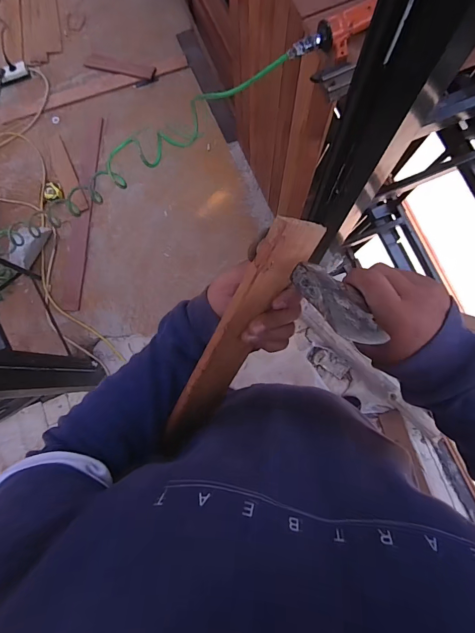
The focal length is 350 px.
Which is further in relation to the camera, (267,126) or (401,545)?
(267,126)

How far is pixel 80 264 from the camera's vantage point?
1414mm

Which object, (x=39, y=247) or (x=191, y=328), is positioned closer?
(x=191, y=328)

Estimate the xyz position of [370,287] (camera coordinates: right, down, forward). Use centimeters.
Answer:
(11.2, -2.4, 30.0)

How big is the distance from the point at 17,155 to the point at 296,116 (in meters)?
1.291

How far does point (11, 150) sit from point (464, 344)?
1.822m

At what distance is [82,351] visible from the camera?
1.331 m

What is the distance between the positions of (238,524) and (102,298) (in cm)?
131.4

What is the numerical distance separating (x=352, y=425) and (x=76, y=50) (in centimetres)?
198.9

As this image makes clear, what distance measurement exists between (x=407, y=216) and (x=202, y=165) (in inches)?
32.58

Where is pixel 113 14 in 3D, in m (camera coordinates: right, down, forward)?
(-0.560, -1.363, 1.603)

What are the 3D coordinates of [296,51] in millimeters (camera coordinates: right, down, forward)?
(96, -436, 582)

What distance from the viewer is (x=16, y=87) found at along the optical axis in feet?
5.119

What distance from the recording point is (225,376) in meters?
0.382

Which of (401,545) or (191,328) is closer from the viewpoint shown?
(401,545)

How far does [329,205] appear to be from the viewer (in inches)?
28.13

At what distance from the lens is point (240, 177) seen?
4.818 ft

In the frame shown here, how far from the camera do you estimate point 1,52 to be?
1.575m

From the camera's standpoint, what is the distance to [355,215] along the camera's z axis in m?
1.196

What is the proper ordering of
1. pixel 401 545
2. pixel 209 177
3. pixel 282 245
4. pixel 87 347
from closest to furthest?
pixel 401 545 < pixel 282 245 < pixel 87 347 < pixel 209 177

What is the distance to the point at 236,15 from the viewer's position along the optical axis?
36.86 inches

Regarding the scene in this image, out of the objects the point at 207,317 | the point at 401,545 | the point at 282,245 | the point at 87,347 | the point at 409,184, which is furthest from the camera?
the point at 87,347

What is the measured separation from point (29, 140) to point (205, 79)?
2.586ft
